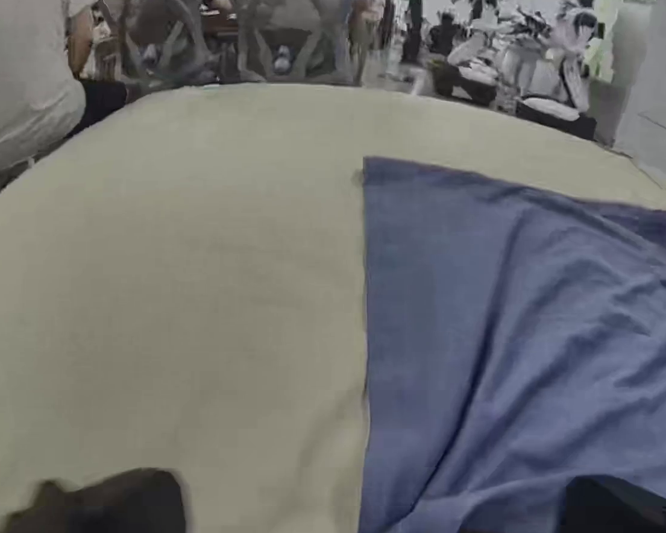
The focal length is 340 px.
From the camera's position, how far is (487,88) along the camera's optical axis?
3.069m

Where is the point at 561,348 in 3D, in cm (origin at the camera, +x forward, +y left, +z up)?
(22.1, -17.7, -5.9)

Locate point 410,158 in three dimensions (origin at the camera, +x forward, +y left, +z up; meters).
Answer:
(0.505, -0.115, 0.169)

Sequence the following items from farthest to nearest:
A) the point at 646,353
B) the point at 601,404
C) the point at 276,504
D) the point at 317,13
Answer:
the point at 317,13 → the point at 646,353 → the point at 601,404 → the point at 276,504

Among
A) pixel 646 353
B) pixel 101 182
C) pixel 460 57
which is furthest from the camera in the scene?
pixel 460 57

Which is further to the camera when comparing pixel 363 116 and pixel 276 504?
pixel 363 116

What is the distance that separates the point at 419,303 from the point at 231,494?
0.622 ft

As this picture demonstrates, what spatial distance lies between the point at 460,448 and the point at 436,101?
0.937 m

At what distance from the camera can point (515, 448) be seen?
0.538ft

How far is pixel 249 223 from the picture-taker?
34.8cm

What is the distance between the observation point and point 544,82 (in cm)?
280.0

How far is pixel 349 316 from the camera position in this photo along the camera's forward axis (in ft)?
0.824

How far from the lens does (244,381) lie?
0.679 ft

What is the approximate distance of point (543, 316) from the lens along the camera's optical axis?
0.818 feet

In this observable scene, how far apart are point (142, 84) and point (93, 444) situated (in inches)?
64.28

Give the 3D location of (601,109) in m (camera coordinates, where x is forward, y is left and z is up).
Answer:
(2.494, -2.567, 1.691)

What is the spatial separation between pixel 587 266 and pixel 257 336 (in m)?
0.339

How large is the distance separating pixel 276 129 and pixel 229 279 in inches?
16.05

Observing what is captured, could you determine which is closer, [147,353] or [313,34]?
[147,353]

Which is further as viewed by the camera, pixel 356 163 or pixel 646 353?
pixel 356 163

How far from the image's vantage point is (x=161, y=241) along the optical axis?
32.5 cm

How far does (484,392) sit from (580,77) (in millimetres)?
3288

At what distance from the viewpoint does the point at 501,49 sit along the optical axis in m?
3.198
